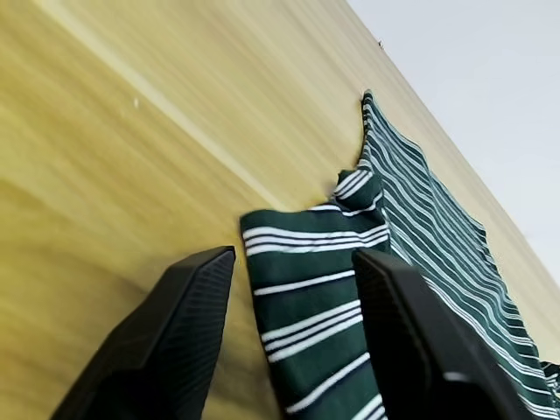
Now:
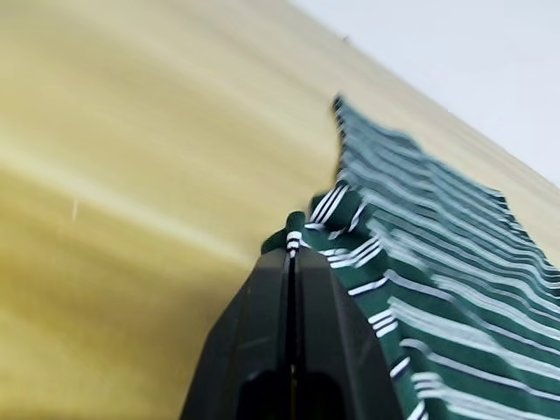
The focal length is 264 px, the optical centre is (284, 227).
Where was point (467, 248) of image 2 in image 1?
[450, 262]
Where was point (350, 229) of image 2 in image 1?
[370, 209]
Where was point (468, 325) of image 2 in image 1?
hidden
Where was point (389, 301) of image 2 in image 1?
hidden
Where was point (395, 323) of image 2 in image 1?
hidden
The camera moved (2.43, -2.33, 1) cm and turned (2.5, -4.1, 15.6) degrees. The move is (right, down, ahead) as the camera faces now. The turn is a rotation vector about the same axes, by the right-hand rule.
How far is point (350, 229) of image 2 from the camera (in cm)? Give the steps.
Match in image 1: (370, 209)
Lens distortion: small
With the camera's turn undone = (370, 209) rotated by (-2.5, 4.1, -15.6) degrees = (384, 195)
Disparity in x = 384 - 350 = 34 px
Pixels from centre = 384 - 284 = 100 px
Depth = (focal length × move right - pixels from centre × move ahead) / disparity = (264 × 2.43 - 100 × 1) / 34 = (641.52 - 100) / 34 = 541.52 / 34 = 15.9 cm
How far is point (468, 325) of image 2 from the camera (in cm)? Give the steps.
Match in image 1: hidden, so can't triangulate
Depth by eye ≈ 16.2 cm
